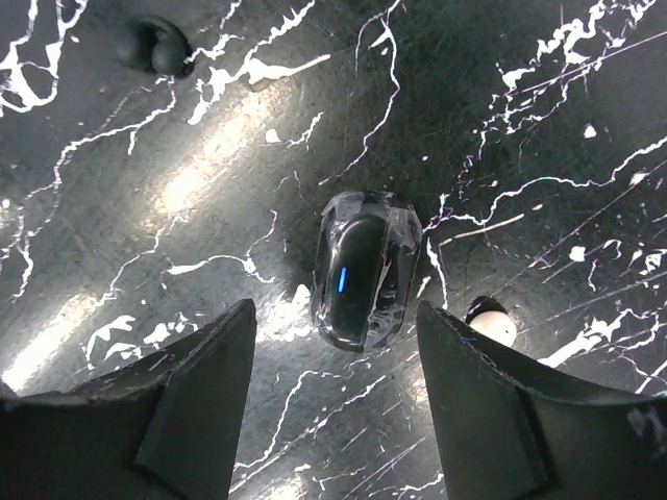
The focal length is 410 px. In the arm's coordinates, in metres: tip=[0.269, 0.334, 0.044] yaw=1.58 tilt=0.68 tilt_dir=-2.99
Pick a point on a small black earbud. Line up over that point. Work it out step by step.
Small black earbud: pixel (151, 46)
Where the gripper would land: (335, 300)
Gap right in the picture ≈ -0.075 m
Gap up in the picture ≈ 0.099 m
Picture right, in the arm's axes = (cos(yaw), sin(yaw)) = (cos(1.58), sin(1.58)) = (-0.009, 1.000)
Picture up, in the arm's axes = (-sin(yaw), cos(yaw)) = (-1.000, -0.009)
Move = gap right * picture right + gap up * picture up = -0.075 * (-0.009, 1.000) + 0.099 * (-1.000, -0.009) = (-0.098, -0.076) m
Goal = tip + move = (0.269, 0.334) + (-0.098, -0.076) = (0.171, 0.258) m
Distance to move = sqrt((-0.098)^2 + (-0.076)^2) = 0.124 m
Lined up to begin with (within 0.02 m)? 0.124 >= 0.02, so no
